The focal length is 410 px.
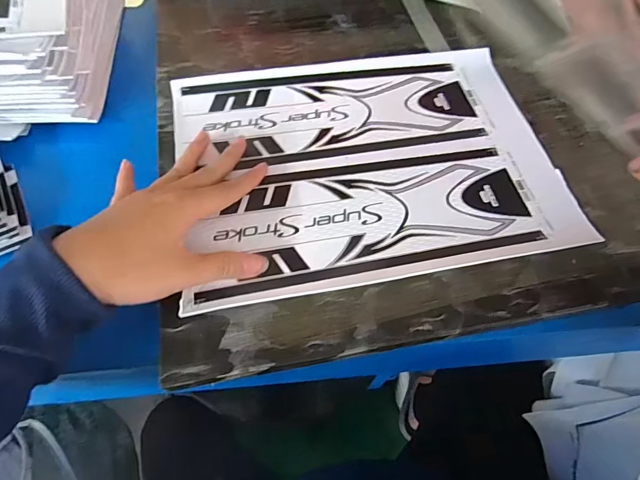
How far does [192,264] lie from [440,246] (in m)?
0.182

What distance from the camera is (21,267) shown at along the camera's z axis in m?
0.220

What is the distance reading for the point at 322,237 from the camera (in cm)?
31.4

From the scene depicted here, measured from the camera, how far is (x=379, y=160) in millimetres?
357

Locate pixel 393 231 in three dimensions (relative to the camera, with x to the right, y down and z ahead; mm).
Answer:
(57, -7, 321)

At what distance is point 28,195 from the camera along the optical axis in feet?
1.143

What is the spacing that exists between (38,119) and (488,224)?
40.6 centimetres

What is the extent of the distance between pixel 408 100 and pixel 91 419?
776 mm

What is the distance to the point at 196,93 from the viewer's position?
0.384m

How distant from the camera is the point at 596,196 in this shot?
34.2 cm

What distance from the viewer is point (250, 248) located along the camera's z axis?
30.5cm

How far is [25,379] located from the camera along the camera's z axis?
0.231 meters

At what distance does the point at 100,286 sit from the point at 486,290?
25.4cm

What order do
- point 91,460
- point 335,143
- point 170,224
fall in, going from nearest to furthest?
1. point 170,224
2. point 335,143
3. point 91,460

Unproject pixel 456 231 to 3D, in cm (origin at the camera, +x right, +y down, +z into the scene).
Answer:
(10.8, -0.6, 32.2)

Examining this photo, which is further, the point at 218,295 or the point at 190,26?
the point at 190,26

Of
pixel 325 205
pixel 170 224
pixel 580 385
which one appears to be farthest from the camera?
pixel 580 385

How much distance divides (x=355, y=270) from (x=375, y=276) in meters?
0.015

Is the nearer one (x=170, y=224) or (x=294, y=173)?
(x=170, y=224)

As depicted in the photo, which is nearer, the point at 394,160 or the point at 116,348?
the point at 116,348

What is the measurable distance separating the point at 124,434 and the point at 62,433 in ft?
0.473

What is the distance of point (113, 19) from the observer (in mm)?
460

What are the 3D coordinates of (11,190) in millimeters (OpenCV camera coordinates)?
(-261, -42, 346)
